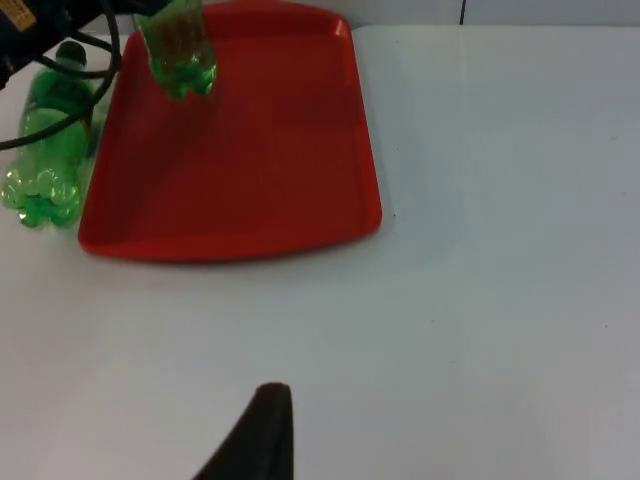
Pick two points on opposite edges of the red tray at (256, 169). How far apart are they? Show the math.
Physical span ≈ 25.4 cm
Edge pixels: (102, 144), (364, 117)
Apparent span = √((364 − 102)² + (144 − 117)²) = 263 px
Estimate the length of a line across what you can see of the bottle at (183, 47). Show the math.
Physical span ≈ 5.7 cm
Edge pixels: (149, 57), (210, 41)
Apparent span = √((210 − 149)² + (57 − 41)²) = 63 px
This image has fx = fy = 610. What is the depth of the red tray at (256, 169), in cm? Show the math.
Distance from the camera = focal length × physical span / apparent span = 610 × 25.4 / 263 = 58.9 cm
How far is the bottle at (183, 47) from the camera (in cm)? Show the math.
Distance from the camera = focal length × physical span / apparent span = 610 × 5.7 / 63 = 55.2 cm
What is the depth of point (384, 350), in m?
0.441
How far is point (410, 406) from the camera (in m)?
0.412
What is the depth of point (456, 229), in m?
0.514
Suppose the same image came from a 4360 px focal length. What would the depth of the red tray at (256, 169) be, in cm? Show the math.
Distance from the camera = focal length × physical span / apparent span = 4360 × 25.4 / 263 = 421.1 cm
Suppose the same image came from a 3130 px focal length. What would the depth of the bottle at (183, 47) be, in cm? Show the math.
Distance from the camera = focal length × physical span / apparent span = 3130 × 5.7 / 63 = 283.2 cm
